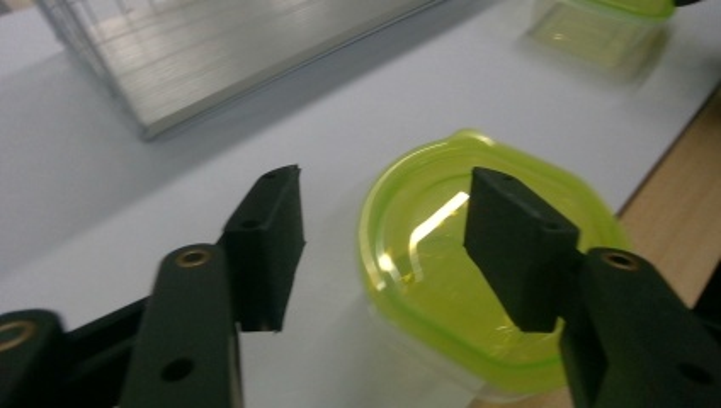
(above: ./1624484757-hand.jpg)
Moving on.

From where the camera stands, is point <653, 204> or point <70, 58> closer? Point <653, 204>
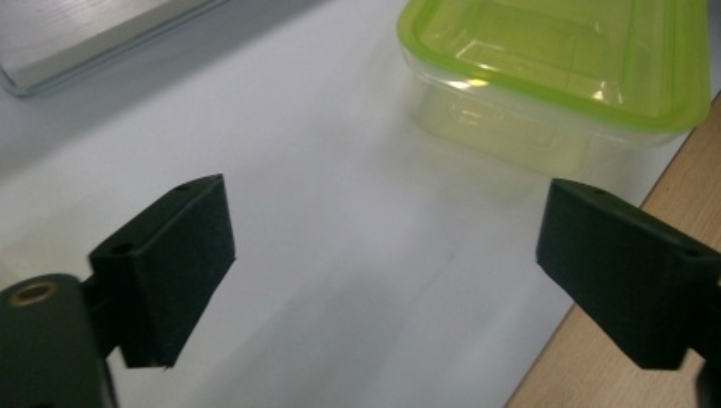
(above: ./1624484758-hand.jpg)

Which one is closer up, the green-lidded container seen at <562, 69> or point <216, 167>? Point <216, 167>
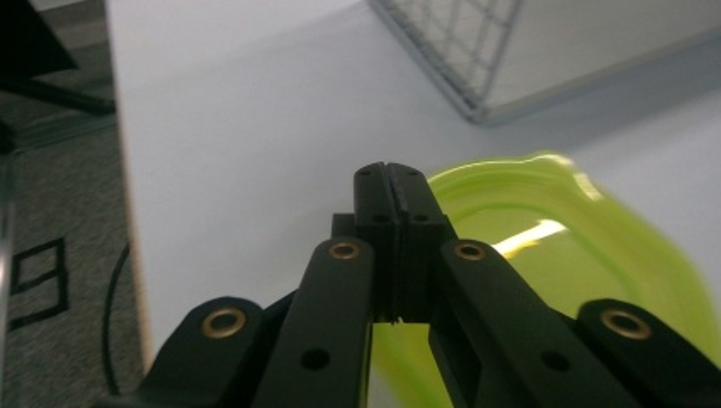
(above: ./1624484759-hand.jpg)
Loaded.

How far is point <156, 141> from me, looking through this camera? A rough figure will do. 0.22 meters
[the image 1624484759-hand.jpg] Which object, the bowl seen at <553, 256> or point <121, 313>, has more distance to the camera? Point <121, 313>
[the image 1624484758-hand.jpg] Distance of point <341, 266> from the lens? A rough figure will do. 0.14 meters
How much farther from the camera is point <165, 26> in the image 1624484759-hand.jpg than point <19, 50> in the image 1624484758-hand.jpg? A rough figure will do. 0.10 meters
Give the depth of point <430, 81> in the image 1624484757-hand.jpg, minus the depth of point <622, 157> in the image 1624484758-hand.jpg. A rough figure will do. 0.13 meters
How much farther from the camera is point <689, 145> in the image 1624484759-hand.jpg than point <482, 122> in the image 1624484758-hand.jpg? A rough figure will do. 0.04 meters
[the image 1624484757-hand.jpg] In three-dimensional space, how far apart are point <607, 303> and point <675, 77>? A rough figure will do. 0.36 meters
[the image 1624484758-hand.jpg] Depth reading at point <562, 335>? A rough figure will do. 0.13 meters
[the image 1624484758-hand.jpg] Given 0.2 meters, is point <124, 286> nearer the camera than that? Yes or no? Yes
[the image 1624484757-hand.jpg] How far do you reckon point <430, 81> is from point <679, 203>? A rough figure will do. 0.19 meters
